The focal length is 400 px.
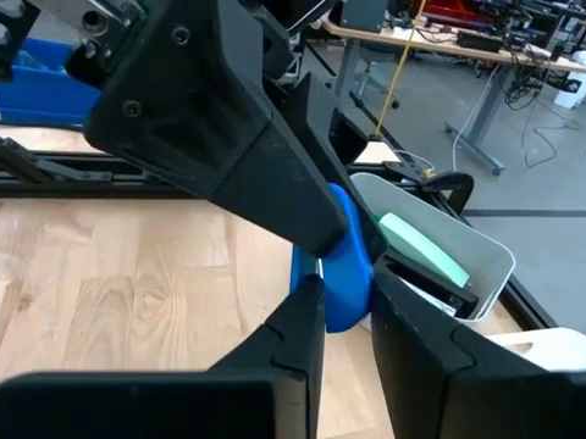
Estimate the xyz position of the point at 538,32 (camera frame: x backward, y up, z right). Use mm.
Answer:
(-2941, 1439, 1890)

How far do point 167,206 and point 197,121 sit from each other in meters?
0.38

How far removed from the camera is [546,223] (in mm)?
2454

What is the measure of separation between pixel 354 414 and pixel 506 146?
12.003 ft

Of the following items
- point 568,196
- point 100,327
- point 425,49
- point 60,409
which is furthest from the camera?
point 568,196

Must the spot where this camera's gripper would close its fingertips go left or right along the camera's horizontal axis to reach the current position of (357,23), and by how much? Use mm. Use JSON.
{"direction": "right", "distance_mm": 318}

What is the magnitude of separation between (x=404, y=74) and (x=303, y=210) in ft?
16.47

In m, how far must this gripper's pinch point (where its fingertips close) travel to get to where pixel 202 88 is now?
0.07

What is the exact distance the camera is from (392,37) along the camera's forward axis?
2.07 meters

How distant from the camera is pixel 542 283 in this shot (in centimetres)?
196.7

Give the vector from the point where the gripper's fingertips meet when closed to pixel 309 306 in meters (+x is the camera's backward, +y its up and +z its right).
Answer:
(0.027, 0.001, -0.011)

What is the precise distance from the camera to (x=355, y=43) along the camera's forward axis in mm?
2497

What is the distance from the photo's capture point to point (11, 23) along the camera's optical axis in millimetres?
111

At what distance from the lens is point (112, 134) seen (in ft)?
0.37

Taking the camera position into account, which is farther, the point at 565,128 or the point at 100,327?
the point at 565,128

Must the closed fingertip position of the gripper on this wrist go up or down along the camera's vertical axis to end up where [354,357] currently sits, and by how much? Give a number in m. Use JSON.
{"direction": "down", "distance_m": 0.108}

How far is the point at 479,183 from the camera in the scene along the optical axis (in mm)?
2725

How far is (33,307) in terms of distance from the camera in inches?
13.48

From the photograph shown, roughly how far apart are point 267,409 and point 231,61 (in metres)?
0.10

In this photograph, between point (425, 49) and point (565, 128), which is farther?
point (565, 128)

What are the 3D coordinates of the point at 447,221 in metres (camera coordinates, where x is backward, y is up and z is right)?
(-0.418, -0.002, 0.166)

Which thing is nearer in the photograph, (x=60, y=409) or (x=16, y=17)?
(x=60, y=409)

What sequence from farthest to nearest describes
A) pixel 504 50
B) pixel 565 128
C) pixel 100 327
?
1. pixel 565 128
2. pixel 504 50
3. pixel 100 327

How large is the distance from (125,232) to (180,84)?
35.7cm

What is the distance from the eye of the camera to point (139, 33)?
4.40 inches

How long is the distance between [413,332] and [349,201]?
56 millimetres

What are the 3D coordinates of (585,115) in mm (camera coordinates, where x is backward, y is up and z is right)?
(-4683, 1282, 3595)
